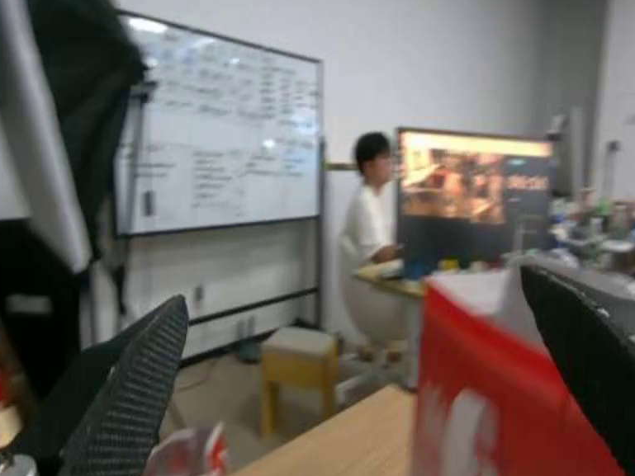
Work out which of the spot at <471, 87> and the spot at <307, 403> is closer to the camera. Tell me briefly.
I'd say the spot at <307, 403>.
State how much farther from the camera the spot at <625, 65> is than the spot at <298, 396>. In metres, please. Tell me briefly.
2.10 m more distance.
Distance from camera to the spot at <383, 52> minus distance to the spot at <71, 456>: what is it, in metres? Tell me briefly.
Estimated 3.32 m.
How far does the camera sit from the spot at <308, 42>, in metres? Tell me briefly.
Maybe 2.88 m.
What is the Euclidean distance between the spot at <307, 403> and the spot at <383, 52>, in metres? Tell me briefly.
2.24 m
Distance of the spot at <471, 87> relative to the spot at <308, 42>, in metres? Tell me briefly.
Around 2.23 m, point to point.
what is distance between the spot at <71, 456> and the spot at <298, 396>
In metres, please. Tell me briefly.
About 2.47 m apart.
